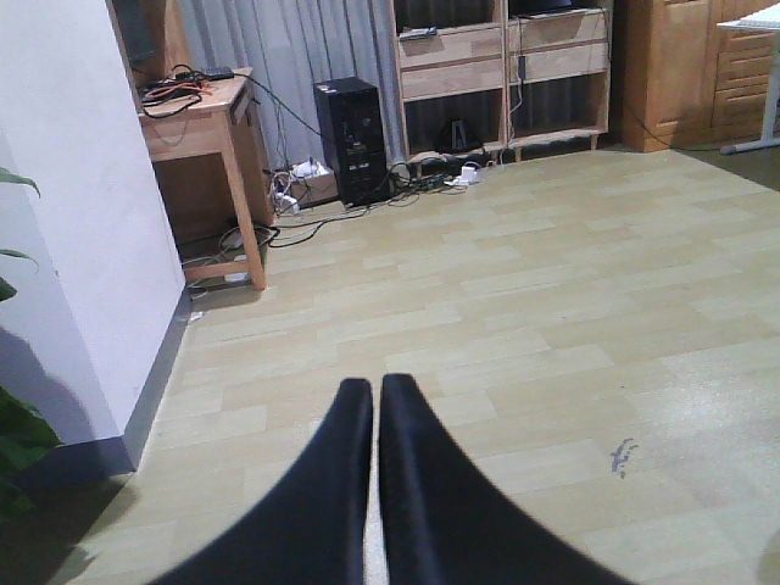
[request] Work out how long the black computer tower @ (x=347, y=102) is. Tell me briefly.
[reply] That's around 2.1 feet.
[request] Need the farther of the potted plant @ (x=28, y=438) and the black computer tower @ (x=347, y=102) from the camera. Tell me briefly.
[reply] The farther one is the black computer tower.
[request] Now find how far the black computer tower @ (x=347, y=102) is from the potted plant @ (x=28, y=438). Tell me briefly.
[reply] It comes to 7.4 feet.
